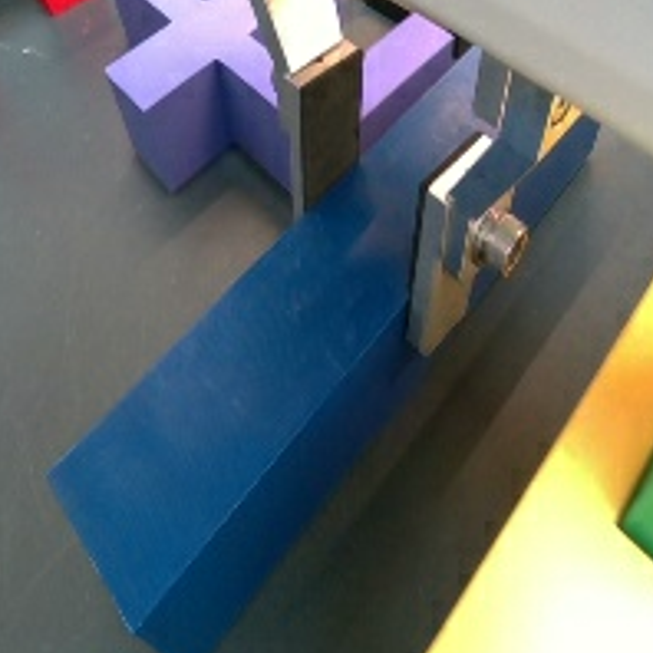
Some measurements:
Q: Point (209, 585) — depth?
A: 12.7 centimetres.
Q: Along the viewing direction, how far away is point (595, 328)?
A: 16.8 centimetres.
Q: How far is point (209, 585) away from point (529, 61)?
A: 11.1 centimetres.
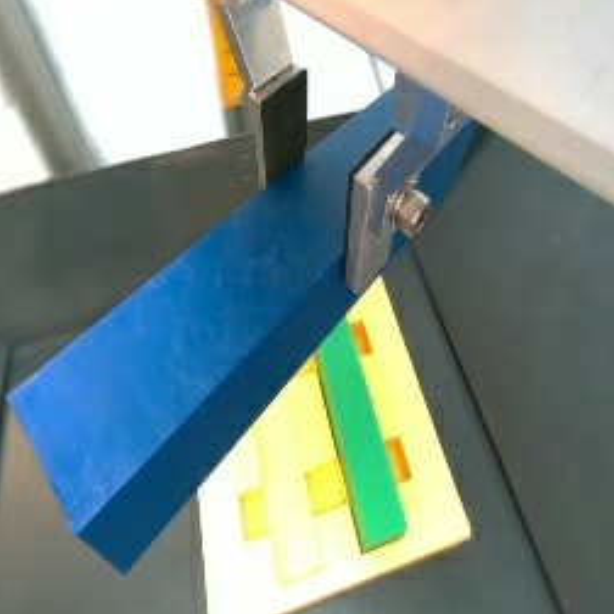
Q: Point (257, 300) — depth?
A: 12.8 centimetres.
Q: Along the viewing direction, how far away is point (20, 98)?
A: 41.8 centimetres.
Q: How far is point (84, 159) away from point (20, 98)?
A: 8.0 centimetres.
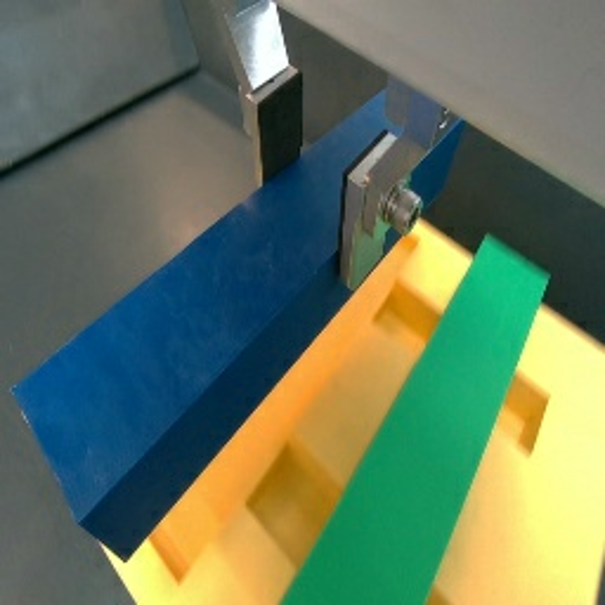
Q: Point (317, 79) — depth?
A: 36.0 centimetres.
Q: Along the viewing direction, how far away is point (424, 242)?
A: 24.8 centimetres.
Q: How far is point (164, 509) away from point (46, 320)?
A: 20.6 centimetres.
